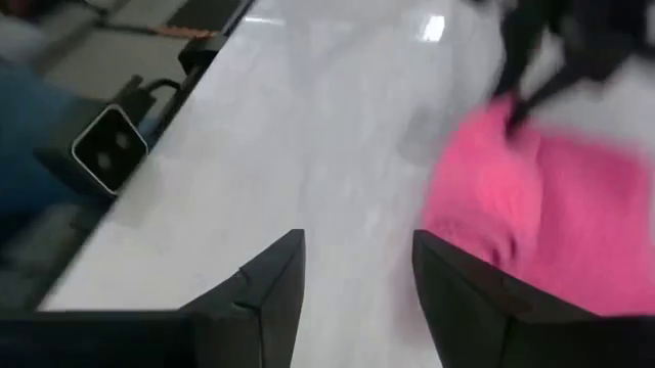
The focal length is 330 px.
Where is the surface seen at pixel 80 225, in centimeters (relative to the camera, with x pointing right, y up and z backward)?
(-16.3, -2.6, -21.3)

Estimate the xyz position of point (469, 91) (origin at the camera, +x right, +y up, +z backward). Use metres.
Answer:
(0.111, 0.075, -0.263)

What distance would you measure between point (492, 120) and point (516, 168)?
3.9cm

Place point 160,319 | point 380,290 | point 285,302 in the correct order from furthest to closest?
point 380,290 → point 285,302 → point 160,319

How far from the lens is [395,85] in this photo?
273mm

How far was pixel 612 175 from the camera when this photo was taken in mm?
206

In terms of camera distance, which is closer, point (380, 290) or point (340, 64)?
point (380, 290)

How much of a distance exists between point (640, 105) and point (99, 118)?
14.59 inches

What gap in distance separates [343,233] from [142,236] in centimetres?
12.6

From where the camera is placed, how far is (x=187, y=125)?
0.858ft

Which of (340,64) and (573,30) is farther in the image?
(340,64)

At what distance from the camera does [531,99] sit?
21.8 centimetres

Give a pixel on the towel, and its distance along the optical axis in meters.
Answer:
(542, 194), 0.201 meters

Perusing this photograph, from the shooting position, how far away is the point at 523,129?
0.743 feet

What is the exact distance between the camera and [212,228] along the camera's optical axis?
0.675ft

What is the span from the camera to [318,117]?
257mm

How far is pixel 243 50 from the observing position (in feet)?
1.044
